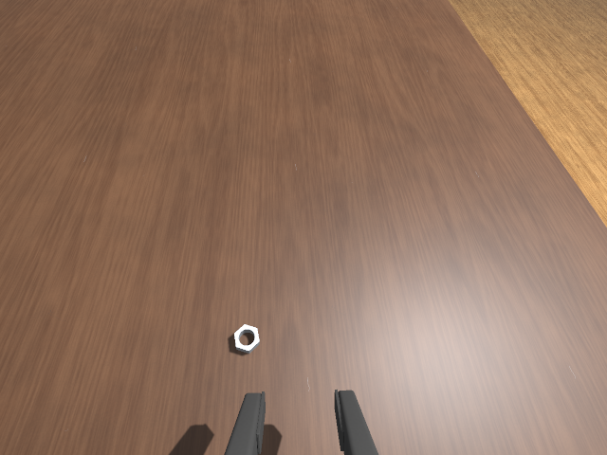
horizontal and vertical fingertip correction for the surface at (340,93)	2 inches to the right and 6 inches up
the surface at (207,204) side relative to gripper (left/right)	left
the nut approach depth from fingertips	2 inches
end effector advance needed to reach the surface at (207,204)	5 inches
